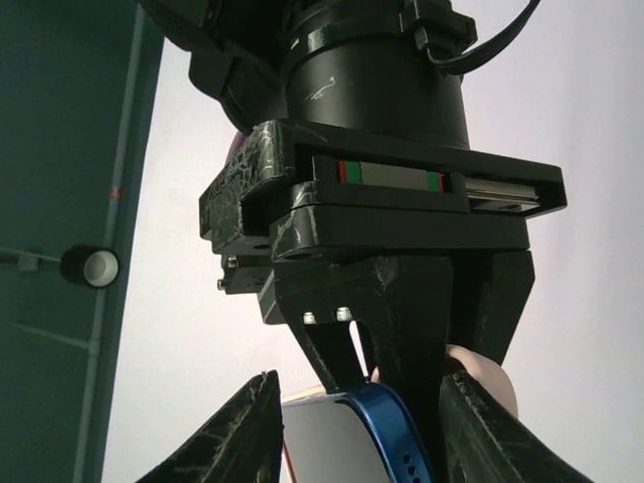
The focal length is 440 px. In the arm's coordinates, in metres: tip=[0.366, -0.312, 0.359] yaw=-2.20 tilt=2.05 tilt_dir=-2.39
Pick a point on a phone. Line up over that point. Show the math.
Phone: at (351, 435)
Spot straight below the gripper: (364, 399)
Error right in the picture ≈ 0.001 m
Error up in the picture ≈ 0.012 m (as if seen from straight overhead; perspective puts the point's pixel below the landing spot)
Picture right, in the arm's axes = (cos(yaw), sin(yaw)) = (cos(-2.20), sin(-2.20)) = (-0.589, -0.808)
Picture up, in the arm's axes = (-sin(yaw), cos(yaw)) = (0.808, -0.589)
Move = error right × picture right + error up × picture up = 0.001 × (-0.589, -0.808) + 0.012 × (0.808, -0.589) = (0.009, -0.008) m
New position = tip + move = (0.366, -0.312) + (0.009, -0.008) = (0.375, -0.320) m
Distance to move = √(0.009² + (-0.008)²) = 0.012 m
Already lined up (within 0.02 m)? 0.012 < 0.02, so yes
